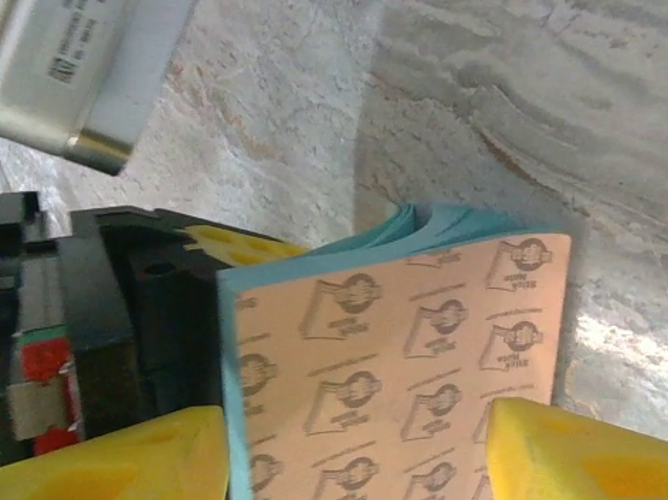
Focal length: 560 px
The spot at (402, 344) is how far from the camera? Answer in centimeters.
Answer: 10.6cm
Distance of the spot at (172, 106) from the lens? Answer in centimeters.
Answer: 21.7cm
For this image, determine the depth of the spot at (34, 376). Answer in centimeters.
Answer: 8.0cm
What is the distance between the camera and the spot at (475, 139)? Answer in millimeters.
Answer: 135mm
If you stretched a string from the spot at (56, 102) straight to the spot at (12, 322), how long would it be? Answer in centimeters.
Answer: 4.3cm
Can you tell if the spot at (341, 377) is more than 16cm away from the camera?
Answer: Nope
